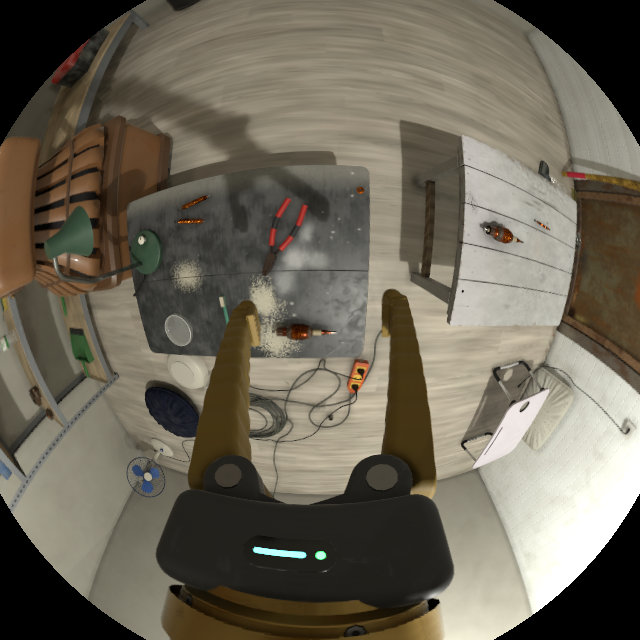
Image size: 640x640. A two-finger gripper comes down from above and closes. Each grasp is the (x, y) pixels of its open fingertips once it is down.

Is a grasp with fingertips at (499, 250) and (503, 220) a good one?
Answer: Yes

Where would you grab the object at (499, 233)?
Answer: [[499, 246], [502, 224]]

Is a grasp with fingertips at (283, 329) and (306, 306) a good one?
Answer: No

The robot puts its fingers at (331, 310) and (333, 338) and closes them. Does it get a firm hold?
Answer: No

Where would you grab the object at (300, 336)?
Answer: [[302, 314], [307, 341]]

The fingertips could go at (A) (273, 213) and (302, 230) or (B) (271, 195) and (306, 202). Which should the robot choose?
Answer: A

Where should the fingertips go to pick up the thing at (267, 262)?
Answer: [[265, 233], [300, 238]]

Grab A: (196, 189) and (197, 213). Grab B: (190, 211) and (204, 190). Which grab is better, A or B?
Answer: A

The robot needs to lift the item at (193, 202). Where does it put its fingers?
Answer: [[189, 193], [195, 213]]

